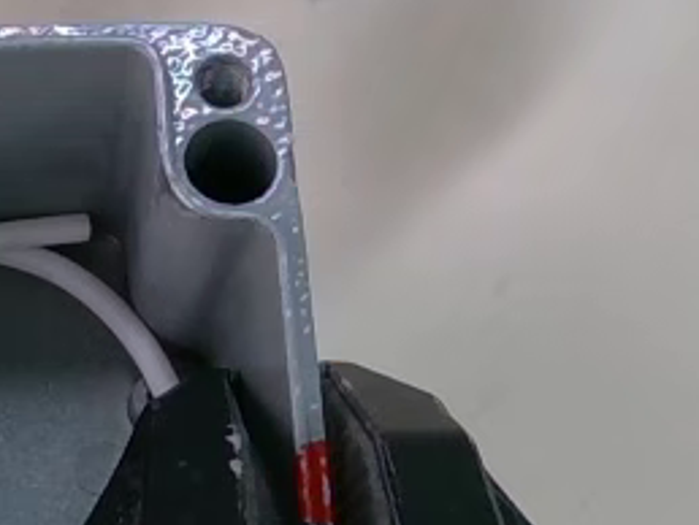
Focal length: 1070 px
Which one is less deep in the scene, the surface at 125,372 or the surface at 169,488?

The surface at 169,488

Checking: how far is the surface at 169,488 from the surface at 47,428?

About 1.4 inches

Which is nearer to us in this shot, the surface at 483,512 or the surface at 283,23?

The surface at 483,512

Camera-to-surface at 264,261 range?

About 3.3 inches

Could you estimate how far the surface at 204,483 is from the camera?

About 2.9 inches

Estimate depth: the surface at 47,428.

About 4.1 inches

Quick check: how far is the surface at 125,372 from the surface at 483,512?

About 1.8 inches

